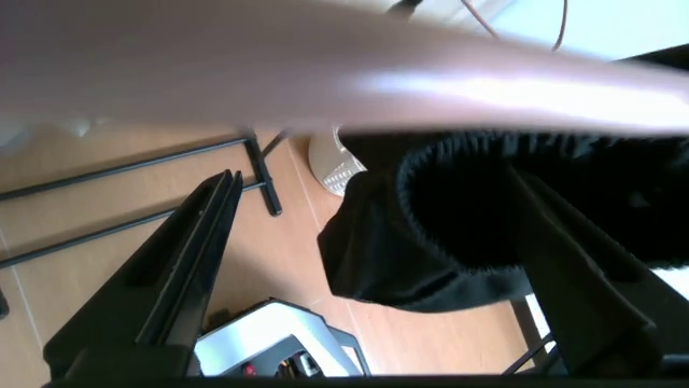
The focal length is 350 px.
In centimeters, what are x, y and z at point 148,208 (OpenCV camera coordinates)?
(-57.8, 4.1, 104.3)

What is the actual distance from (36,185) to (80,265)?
0.247 m

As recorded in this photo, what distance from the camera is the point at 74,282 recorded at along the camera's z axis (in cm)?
91.8

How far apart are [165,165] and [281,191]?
372mm

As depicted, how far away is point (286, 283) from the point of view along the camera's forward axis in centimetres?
113.0

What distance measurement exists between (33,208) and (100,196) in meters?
0.151

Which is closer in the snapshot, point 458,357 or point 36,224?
point 36,224

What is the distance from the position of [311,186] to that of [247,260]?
1.124 ft

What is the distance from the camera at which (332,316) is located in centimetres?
117.1

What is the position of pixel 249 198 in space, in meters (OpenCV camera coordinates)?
(-0.302, 0.013, 1.150)

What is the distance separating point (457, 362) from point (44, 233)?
1.410 meters

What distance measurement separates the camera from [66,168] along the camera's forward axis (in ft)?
3.214

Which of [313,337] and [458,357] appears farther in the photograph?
[458,357]

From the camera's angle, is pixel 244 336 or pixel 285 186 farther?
pixel 285 186

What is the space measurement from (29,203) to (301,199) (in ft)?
2.481

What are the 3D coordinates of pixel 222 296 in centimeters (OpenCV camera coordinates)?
(-35.4, 30.3, 103.8)

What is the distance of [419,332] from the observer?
1305 millimetres

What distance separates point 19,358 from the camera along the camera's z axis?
825 millimetres

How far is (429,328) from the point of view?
1329mm

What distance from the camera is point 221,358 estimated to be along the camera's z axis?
77.3cm

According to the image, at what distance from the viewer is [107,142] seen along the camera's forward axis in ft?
3.413
